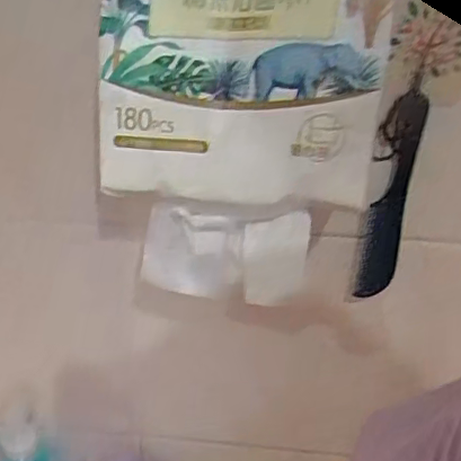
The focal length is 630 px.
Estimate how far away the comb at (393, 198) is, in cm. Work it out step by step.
Edge pixels: (410, 88), (367, 298)
Actual size ≈ 20.0 cm
Size in the image = √((410 − 367)² + (298 − 88)²) = 214 px
Distance = focal length × actual size / size in the image = 630 × 20.0 / 214 = 58.9 cm
